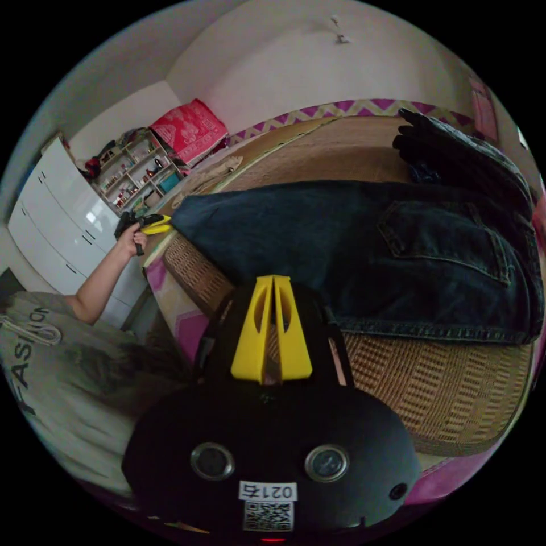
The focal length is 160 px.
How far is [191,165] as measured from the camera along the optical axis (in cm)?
181.9

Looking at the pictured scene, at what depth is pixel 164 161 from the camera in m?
1.727

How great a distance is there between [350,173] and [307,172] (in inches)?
4.55

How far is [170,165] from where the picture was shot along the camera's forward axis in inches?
71.65

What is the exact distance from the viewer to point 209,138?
1.734 m

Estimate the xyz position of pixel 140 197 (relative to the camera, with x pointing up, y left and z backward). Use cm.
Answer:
(122.4, 203.9, -176.9)

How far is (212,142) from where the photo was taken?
1.790 m

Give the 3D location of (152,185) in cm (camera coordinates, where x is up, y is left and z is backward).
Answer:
(140.9, 186.7, -179.7)

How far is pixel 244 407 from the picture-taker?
0.042m

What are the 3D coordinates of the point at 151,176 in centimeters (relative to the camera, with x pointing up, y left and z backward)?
(152.4, 185.5, -170.6)

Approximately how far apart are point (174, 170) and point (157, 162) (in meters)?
0.312

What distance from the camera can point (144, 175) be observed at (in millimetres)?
1630

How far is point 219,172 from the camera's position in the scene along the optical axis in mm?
637
